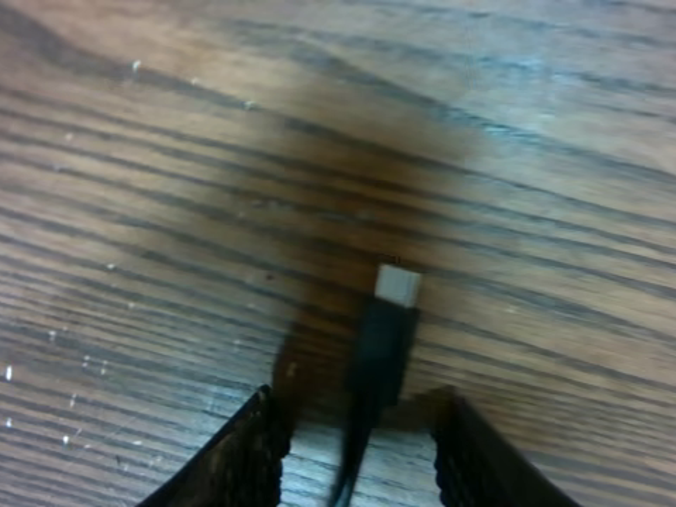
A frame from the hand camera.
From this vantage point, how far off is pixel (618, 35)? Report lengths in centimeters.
8.3 centimeters
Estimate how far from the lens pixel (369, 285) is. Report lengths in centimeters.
9.7 centimeters
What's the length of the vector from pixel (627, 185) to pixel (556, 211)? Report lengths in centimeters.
1.5 centimeters
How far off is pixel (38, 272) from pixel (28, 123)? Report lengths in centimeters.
3.2 centimeters
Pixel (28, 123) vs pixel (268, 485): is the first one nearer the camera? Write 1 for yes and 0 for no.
0
